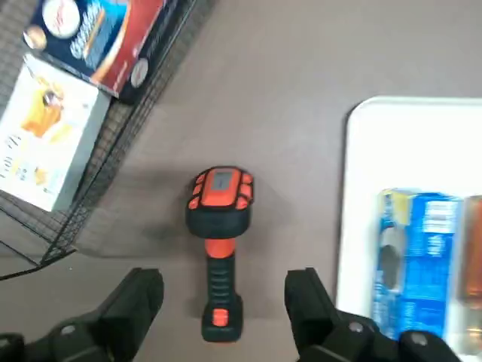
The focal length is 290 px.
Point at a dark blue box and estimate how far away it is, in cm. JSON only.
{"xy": [102, 38], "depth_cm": 29.9}
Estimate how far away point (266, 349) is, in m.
0.383
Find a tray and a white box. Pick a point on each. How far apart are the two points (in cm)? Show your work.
Tray: pixel (410, 139), depth ≈ 34.6 cm
White box: pixel (50, 132), depth ≈ 32.0 cm
Difference in the image plane ≈ 41.3 cm
Depth difference = 34.6 - 32.0 = 2.6 cm
Straight-line distance = √(difference in the image plane² + depth difference²) = √(41.3² + 2.6²) = 41.4 cm
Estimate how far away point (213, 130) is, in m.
0.359
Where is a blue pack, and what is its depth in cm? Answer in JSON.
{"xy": [422, 265], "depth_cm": 30.7}
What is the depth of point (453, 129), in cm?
34.2
